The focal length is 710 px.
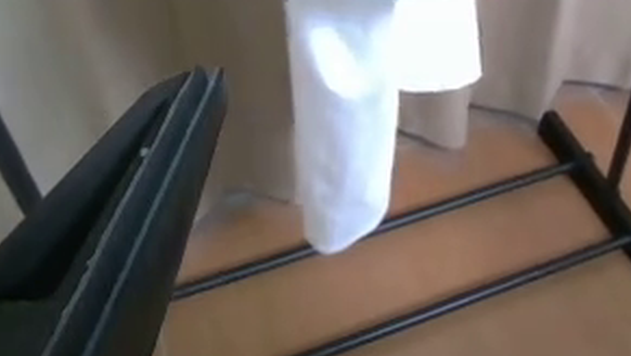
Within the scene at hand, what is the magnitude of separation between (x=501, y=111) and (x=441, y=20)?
50.3 cm

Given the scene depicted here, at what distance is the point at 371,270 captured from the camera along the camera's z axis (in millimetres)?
1078

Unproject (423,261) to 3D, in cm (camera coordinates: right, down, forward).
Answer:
(16.5, 12.4, 107.7)

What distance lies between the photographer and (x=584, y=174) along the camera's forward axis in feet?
3.685

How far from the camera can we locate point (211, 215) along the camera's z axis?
1179 millimetres

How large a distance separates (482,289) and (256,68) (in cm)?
44.3

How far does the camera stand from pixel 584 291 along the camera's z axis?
1.013 m

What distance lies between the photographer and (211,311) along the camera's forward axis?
1064 mm

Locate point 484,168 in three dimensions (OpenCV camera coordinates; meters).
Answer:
(0.288, -0.018, 1.189)

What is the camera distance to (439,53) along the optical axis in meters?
0.796

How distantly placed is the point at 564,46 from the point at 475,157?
241 mm

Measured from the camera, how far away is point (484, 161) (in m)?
1.201

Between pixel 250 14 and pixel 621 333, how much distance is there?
662mm

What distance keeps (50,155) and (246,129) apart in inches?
10.05

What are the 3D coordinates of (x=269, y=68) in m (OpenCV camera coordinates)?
(-0.058, -0.147, 0.951)

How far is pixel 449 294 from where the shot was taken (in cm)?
103.5

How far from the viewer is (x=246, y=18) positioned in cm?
89.1

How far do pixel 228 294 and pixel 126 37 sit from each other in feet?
1.308
